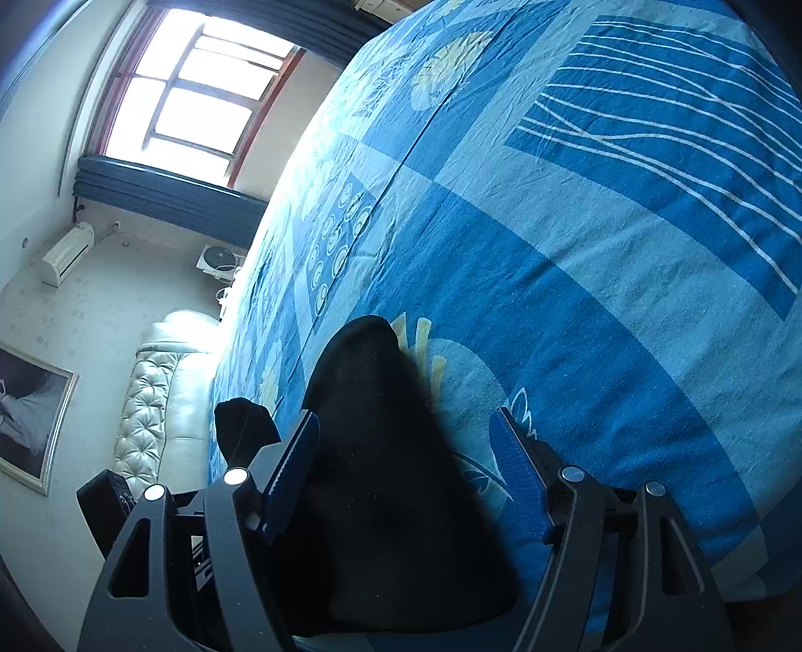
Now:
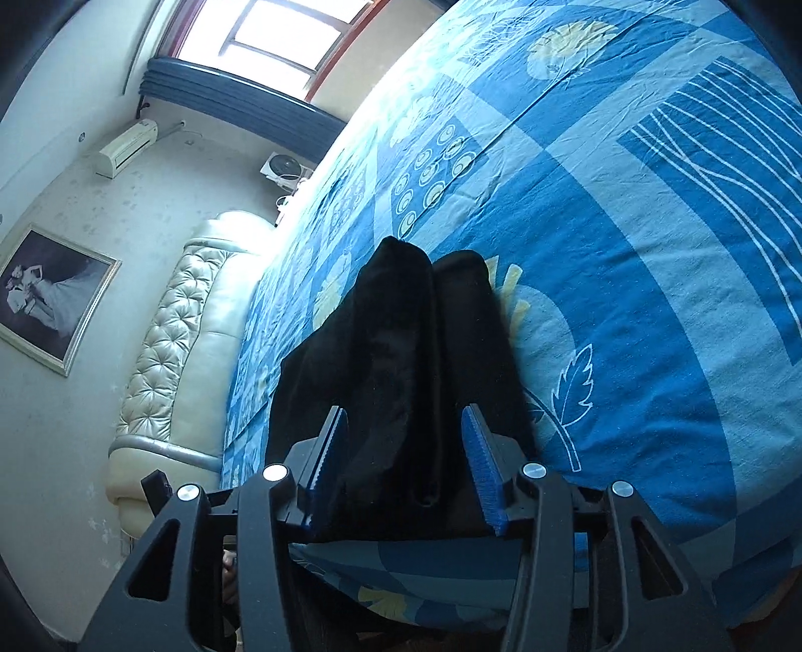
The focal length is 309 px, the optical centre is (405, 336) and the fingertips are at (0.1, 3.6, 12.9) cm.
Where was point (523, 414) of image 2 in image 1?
[465, 485]
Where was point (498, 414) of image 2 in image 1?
[441, 489]
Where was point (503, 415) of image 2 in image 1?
[447, 490]
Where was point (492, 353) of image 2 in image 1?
[416, 425]
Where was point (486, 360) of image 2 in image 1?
[407, 436]
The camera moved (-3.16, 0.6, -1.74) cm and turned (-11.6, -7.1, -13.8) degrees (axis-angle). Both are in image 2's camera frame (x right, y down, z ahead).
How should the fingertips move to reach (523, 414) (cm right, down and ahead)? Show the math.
In image 1: (465, 485)
Lens distortion: too large to triangulate
Depth ~ 13.6 cm
Right of the camera ~ 5.6 cm
Down from the camera ~ 3.7 cm
Offset = (right, down, depth) - fingertips = (5.6, 3.7, 13.6) - (0.1, 3.6, 12.9) = (5.5, 0.1, 0.7) cm
Between the fingers? no
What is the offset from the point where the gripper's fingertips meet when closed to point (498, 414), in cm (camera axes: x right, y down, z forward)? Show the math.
In image 1: (441, 489)
Lens distortion: too large to triangulate
Depth ~ 14.0 cm
Right of the camera ~ 4.5 cm
Down from the camera ~ 3.7 cm
Offset = (right, down, depth) - fingertips = (4.5, 3.7, 14.0) - (0.1, 3.6, 12.9) = (4.4, 0.1, 1.1) cm
Between the fingers? maybe
